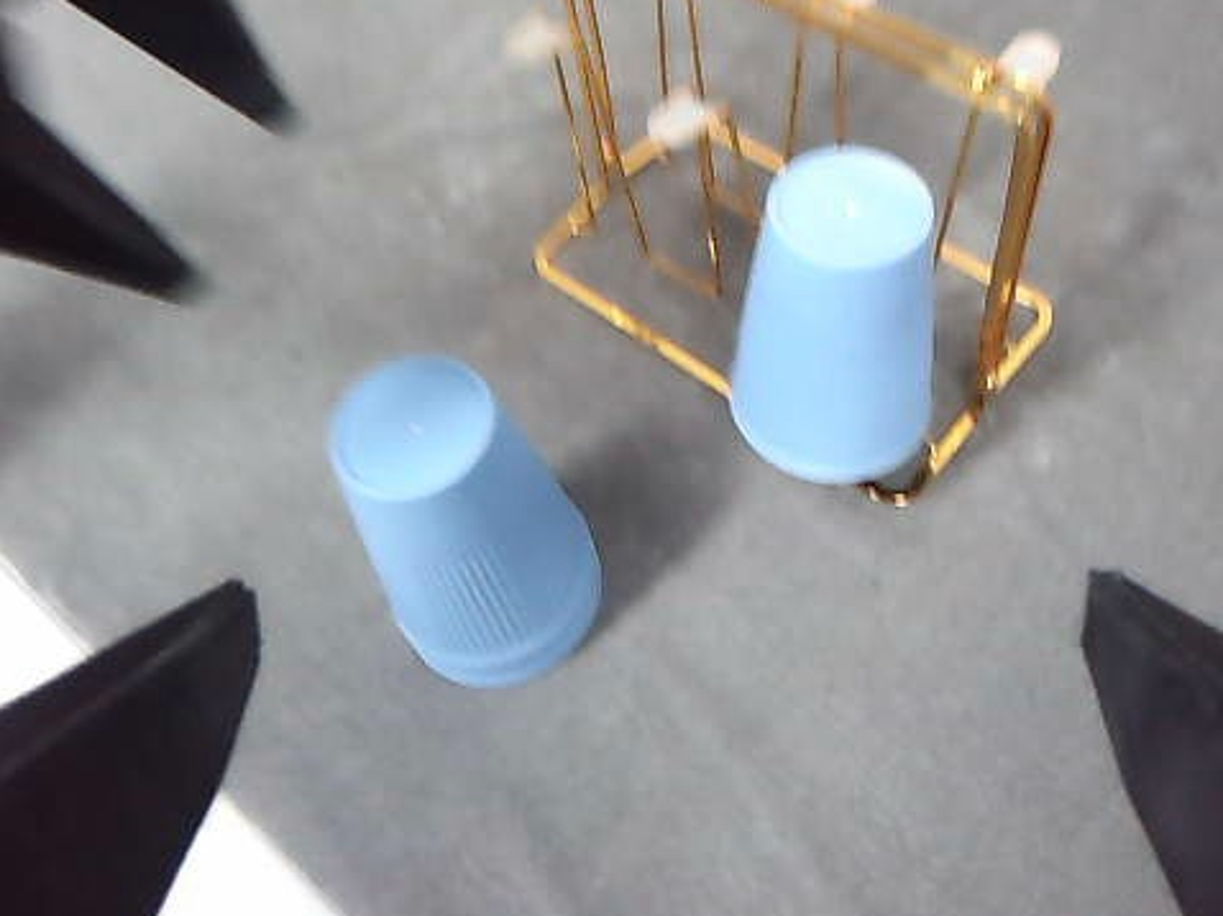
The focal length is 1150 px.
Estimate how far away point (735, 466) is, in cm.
50.4
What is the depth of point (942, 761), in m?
0.421
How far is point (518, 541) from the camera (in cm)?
40.2
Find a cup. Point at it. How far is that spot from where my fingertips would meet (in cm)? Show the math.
Where the fingertips would meet: at (679, 613), depth ≈ 12.3 cm
Cup: at (477, 538), depth ≈ 38.9 cm
Ahead = object depth - fingertip depth = 38.9 - 12.3 = 26.6 cm
Right of the fingertips ≈ -6.6 cm
Down from the fingertips ≈ 3.9 cm
Distance = √(ahead² + right² + down²) = √(26.6² + (-6.6)² + 3.9²) = 27.7 cm
